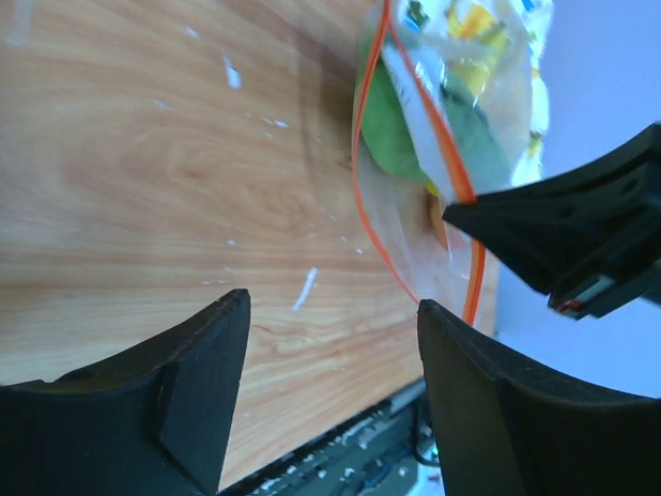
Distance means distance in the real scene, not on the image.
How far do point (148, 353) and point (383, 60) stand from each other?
0.699 ft

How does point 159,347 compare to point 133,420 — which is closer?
point 133,420

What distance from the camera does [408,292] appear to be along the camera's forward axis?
0.42m

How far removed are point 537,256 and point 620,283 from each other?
47mm

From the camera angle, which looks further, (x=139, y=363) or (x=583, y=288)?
(x=583, y=288)

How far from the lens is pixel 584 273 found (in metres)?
0.22

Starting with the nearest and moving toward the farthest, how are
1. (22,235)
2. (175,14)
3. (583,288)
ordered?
(22,235), (175,14), (583,288)

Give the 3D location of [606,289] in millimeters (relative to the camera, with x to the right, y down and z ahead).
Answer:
(142, 21, 210)

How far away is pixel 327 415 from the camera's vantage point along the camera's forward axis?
315mm

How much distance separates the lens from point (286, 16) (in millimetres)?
247

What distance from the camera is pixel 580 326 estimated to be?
72.3 centimetres

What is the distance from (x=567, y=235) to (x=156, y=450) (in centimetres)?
22.2

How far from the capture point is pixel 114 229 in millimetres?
173

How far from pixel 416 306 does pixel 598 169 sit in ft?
0.84

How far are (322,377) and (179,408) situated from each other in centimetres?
23.0

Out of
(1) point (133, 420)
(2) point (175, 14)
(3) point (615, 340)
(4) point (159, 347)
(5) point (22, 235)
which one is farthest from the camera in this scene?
(3) point (615, 340)

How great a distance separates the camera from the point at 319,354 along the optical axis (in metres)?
0.30

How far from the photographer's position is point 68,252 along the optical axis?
158 mm

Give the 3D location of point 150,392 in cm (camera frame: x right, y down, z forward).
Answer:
(-3.1, 2.5, 7.1)

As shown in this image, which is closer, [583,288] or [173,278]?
[173,278]

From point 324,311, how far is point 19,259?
0.630ft

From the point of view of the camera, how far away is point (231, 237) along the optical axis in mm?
224

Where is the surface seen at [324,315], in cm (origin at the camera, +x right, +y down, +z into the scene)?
(-0.4, 4.9, 30.1)
